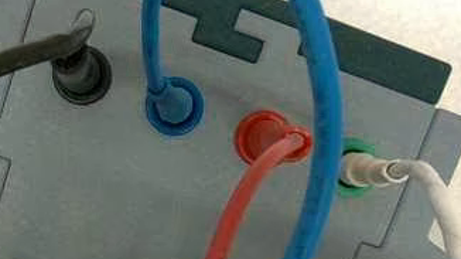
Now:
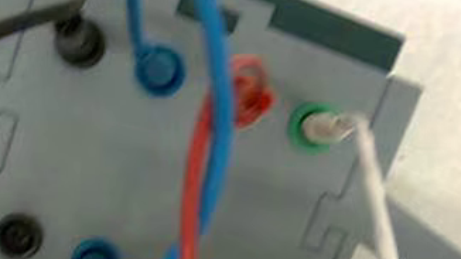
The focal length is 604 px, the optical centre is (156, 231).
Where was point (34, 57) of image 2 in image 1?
[29, 92]
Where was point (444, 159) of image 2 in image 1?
out of view
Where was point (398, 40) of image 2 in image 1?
[443, 70]
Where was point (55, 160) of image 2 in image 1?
[54, 209]
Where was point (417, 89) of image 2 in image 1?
out of view
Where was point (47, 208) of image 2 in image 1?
out of view
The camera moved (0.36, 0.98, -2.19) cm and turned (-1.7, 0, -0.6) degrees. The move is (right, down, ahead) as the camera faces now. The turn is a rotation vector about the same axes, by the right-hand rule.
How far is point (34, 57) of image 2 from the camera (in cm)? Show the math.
In image 1: (29, 92)
Lens distortion: small
Corrected for the turn = (29, 92) rotated by (1.7, 0, 0.6) degrees = (30, 72)
Parallax in y = 72 - 57 = 15 px
Pixels from centre = 72 - 231 = -159 px
Depth = (focal length * move down - pixels from centre * move ahead) / parallax = (604 * 0.98 - (-159) * (-2.19)) / 15 = (591.92 - 348.21) / 15 = 243.71 / 15 = 16.2 cm
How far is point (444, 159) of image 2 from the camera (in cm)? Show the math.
In image 1: out of view, so can't triangulate
Depth ~ 26.0 cm
